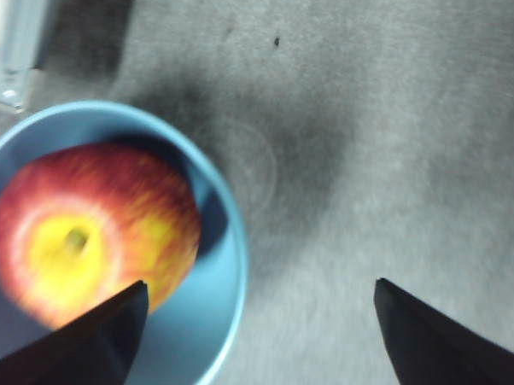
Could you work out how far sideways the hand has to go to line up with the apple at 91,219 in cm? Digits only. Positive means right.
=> -5.8
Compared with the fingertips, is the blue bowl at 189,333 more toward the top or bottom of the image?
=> bottom
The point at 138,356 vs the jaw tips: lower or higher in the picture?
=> lower
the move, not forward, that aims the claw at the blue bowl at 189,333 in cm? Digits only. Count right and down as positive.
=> (-3.2, 4.3)
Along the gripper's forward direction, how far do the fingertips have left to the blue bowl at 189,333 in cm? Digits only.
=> 3.2
